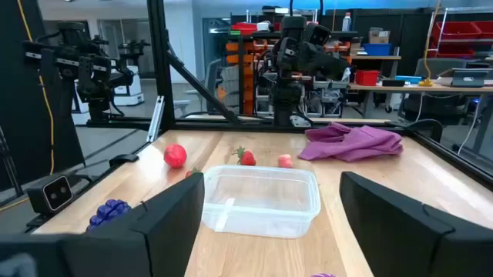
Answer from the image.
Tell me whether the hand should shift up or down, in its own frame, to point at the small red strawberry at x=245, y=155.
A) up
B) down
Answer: B
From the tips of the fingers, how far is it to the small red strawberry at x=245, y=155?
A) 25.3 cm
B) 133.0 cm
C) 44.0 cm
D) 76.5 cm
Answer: C
